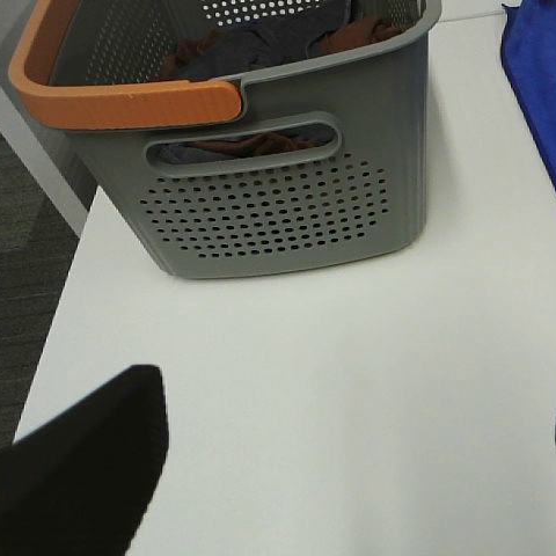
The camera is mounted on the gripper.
Which way is the orange handle at pixel (121, 104), left or right of the gripper jaws?
Left.
The orange handle at pixel (121, 104): does the gripper go up or down in its camera picture to point straight at it?
Up.
How much does the wrist need to advance for the fingertips to be even with the grey basket at pixel (283, 197), in mm?
About 274 mm.
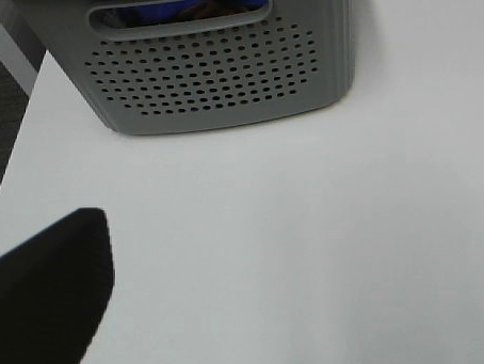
Which way is the grey perforated basket at pixel (225, 63), left or right of the gripper jaws?
Left.
How much does the wrist need to advance for the fingertips to be even with the grey perforated basket at pixel (225, 63), in mm?
About 275 mm.
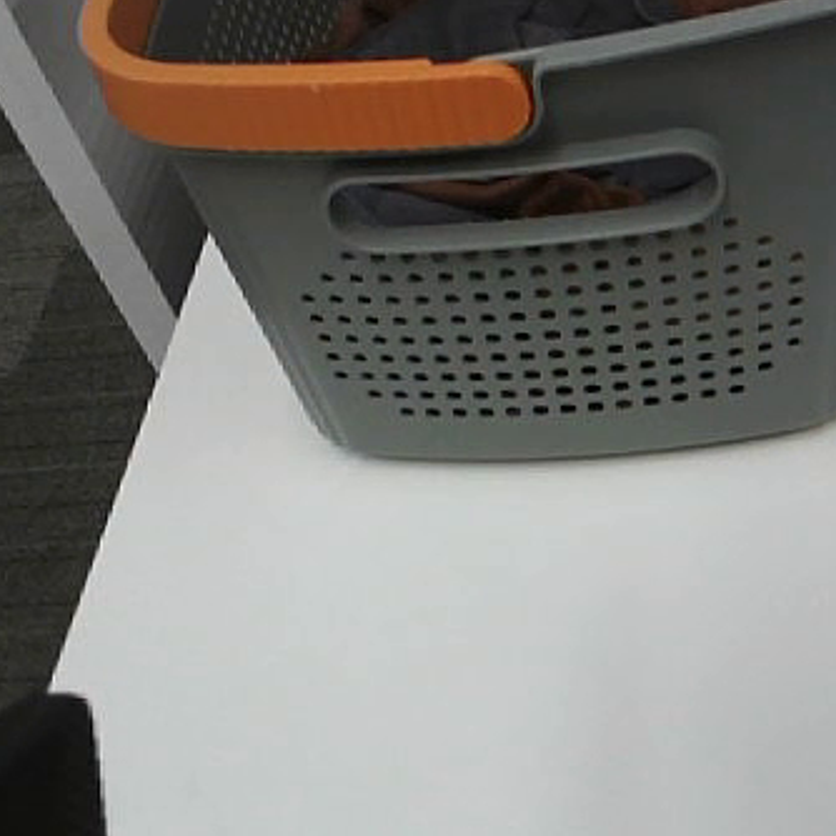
Which way is the orange handle at pixel (304, 96), left or right of the gripper jaws?
Left.
How much does the wrist need to advance for the fingertips to be even with the orange handle at pixel (304, 96), in mm?
About 243 mm.
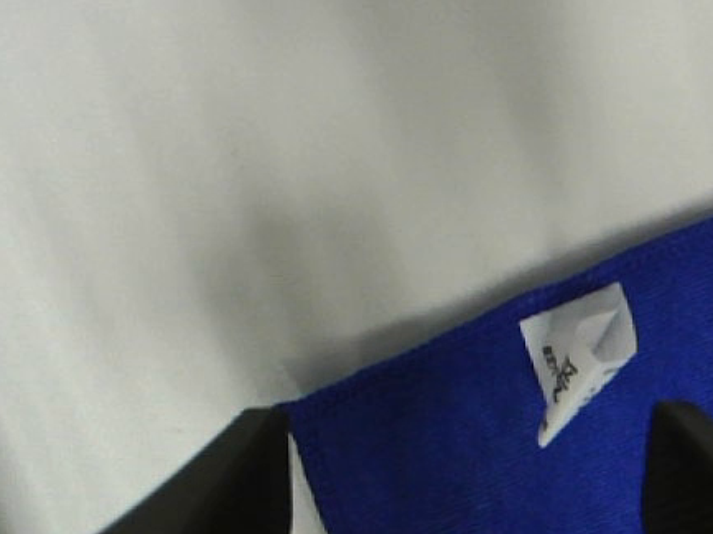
Which way is the tag at pixel (580, 358), left or right of the gripper jaws?
Right.
How much does the wrist need to advance for the fingertips to be even with the tag at pixel (580, 358), in mm?
About 49 mm.
